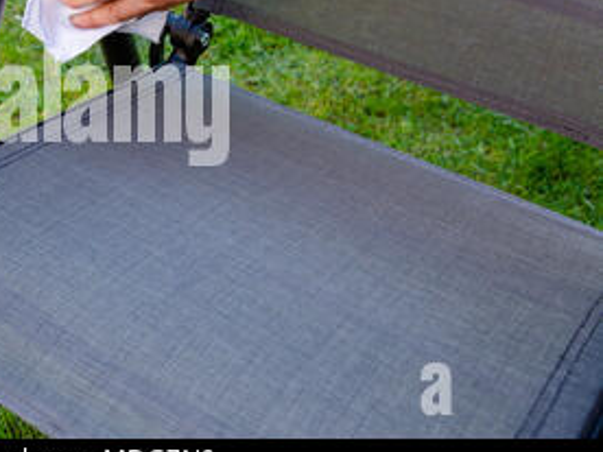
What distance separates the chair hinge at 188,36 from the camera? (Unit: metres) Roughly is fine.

From the lens, the chair hinge at 188,36 is about 1.22 m away.

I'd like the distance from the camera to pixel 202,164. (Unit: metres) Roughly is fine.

Relative to the camera, pixel 202,164 sits at a depth of 1.08 m.

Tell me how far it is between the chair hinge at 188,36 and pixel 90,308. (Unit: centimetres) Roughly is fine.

The vector from the chair hinge at 188,36 to pixel 90,308 has a length of 36 cm.

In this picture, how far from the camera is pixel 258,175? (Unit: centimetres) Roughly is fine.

In camera coordinates, pixel 258,175 has a depth of 107 cm.

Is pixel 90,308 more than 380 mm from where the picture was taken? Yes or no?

Yes.

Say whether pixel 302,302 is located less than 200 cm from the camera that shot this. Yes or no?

Yes.

